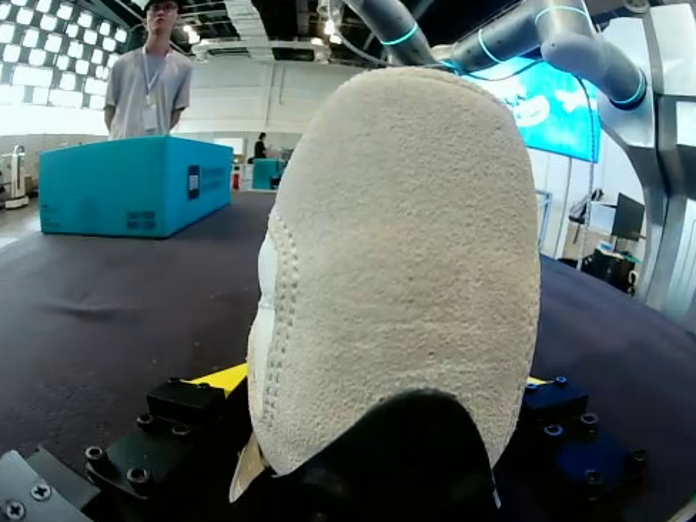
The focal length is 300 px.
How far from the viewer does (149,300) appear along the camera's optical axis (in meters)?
0.20

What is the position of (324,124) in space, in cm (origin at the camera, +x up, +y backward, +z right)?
(3.0, -6.2, -0.6)

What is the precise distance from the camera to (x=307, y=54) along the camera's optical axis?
5.73m

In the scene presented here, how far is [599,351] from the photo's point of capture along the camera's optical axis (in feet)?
0.57

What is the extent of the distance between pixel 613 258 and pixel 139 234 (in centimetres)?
268.2

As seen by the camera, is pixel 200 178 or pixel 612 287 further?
pixel 200 178

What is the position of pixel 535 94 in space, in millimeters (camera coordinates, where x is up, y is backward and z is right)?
(1073, -1452, 1195)

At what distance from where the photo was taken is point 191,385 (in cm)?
7.3

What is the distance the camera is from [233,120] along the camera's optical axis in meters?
5.80

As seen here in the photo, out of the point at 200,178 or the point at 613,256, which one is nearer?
the point at 200,178

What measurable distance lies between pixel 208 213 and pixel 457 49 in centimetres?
65.5

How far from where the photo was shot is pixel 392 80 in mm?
58

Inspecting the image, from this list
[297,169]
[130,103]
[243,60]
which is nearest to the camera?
[297,169]

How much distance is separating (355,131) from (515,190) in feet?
0.12

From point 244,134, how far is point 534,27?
660.0 centimetres

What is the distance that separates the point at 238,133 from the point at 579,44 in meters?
6.74

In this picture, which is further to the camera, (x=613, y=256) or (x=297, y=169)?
(x=613, y=256)

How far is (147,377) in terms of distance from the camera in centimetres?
12.6

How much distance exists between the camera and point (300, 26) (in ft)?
14.99

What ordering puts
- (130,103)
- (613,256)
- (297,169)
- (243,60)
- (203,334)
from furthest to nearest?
(243,60), (613,256), (130,103), (203,334), (297,169)

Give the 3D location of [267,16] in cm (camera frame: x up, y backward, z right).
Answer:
(445.3, -405.3, -159.1)

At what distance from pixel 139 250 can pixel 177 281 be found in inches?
4.92

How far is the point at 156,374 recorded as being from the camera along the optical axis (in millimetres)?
130
